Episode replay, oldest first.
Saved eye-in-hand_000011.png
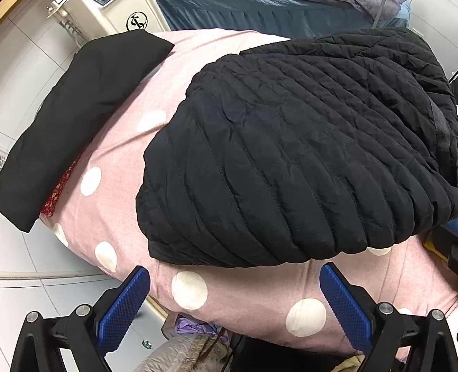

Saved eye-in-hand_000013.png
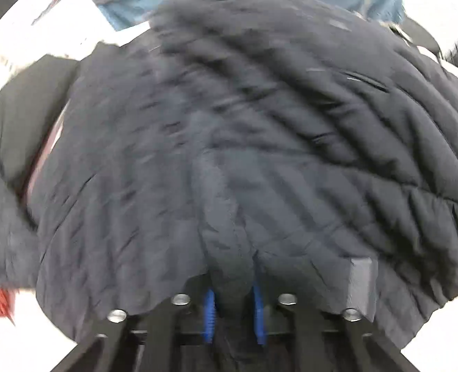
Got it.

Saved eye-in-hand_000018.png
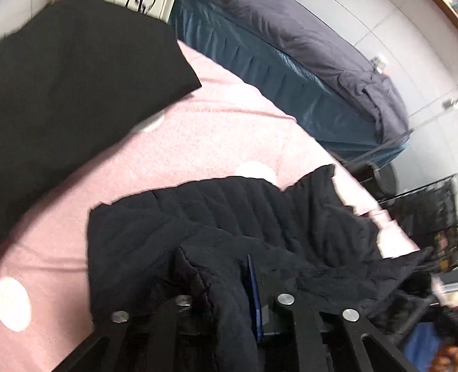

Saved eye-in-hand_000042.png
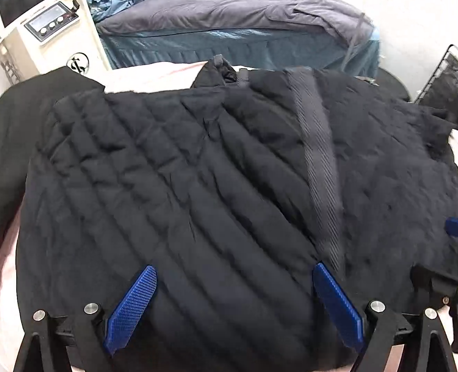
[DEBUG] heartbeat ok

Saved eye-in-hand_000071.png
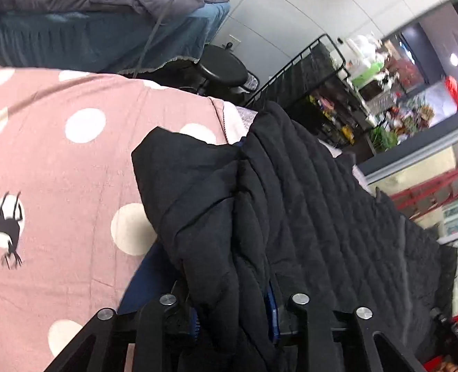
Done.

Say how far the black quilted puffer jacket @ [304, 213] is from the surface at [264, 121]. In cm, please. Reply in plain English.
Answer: Estimated: 8.6 cm.
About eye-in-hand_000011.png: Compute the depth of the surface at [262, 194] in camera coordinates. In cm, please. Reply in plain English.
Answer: Depth: 15.0 cm.
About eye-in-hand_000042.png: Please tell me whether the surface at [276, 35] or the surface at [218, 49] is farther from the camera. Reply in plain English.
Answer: That's the surface at [218, 49].
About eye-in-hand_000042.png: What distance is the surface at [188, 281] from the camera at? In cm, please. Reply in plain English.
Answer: The depth is 10.7 cm.
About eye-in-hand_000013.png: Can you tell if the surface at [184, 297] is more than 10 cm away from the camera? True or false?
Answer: false
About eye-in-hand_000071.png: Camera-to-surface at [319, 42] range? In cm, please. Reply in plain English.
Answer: The camera is 82.8 cm from the surface at [319, 42].
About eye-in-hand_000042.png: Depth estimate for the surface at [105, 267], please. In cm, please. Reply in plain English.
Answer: 10.9 cm.
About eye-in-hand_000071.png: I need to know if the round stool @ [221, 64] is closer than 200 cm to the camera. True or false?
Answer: true
